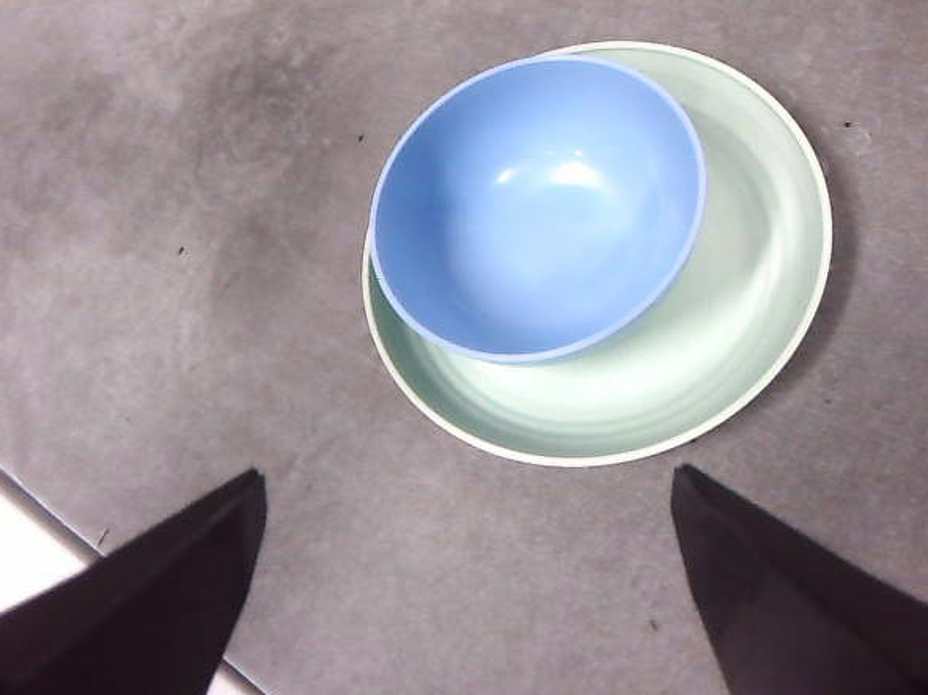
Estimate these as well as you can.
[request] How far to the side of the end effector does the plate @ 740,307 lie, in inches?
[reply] Right 4 in.
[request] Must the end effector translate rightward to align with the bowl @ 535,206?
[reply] Yes.
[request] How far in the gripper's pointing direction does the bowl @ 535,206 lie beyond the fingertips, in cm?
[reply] 24 cm.
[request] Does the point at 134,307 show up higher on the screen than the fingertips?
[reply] Yes.
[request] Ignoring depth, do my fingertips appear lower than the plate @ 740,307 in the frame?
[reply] Yes.
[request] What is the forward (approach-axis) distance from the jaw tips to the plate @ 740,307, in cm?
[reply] 17 cm.
